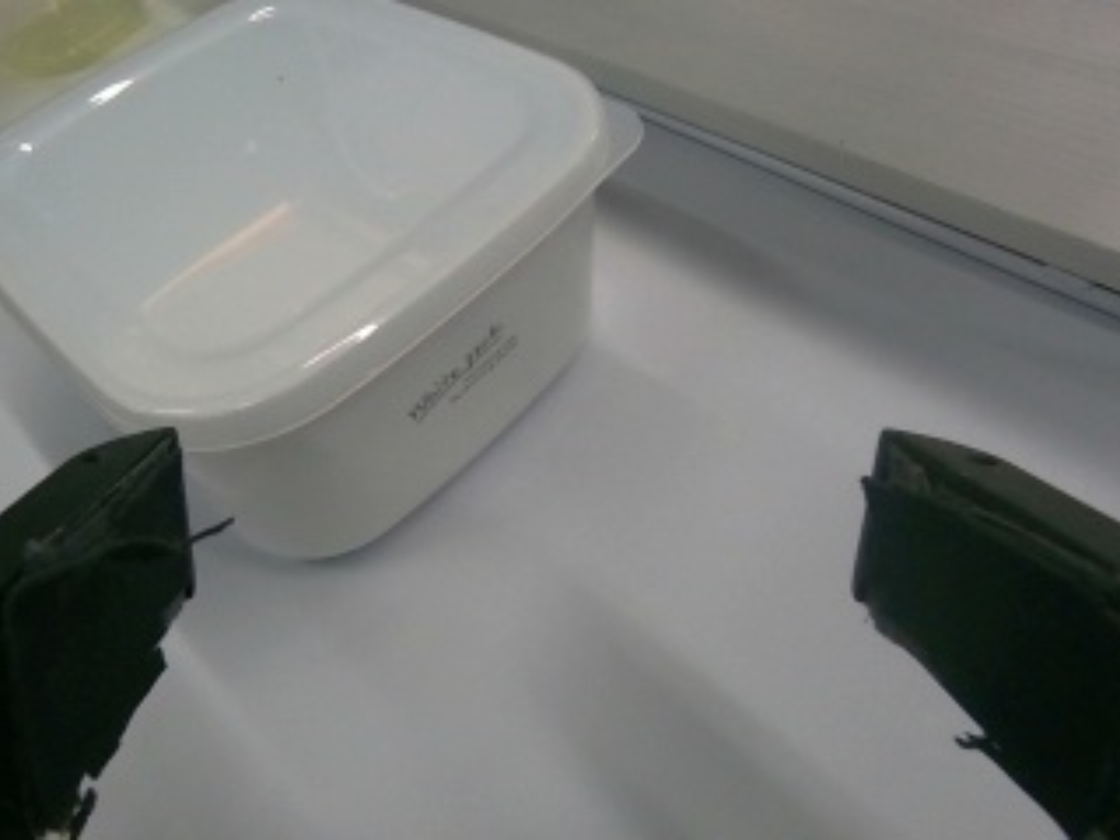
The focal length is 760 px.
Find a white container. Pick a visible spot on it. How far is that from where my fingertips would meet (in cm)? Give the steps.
Where the fingertips would meet: pixel (517, 463), depth ≈ 11.2 cm
White container: pixel (274, 225), depth ≈ 14.5 cm
Forward = object depth − fingertip depth = 14.5 − 11.2 = 3.3 cm
Right of the fingertips ≈ -4.4 cm
Down from the fingertips ≈ -4.3 cm
Total distance = √(forward² + right² + down²) = √(3.3² + (-4.4)² + (-4.3)²) = 7.0 cm
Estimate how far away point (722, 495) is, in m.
0.17
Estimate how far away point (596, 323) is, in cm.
20.1
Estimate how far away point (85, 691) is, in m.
0.07
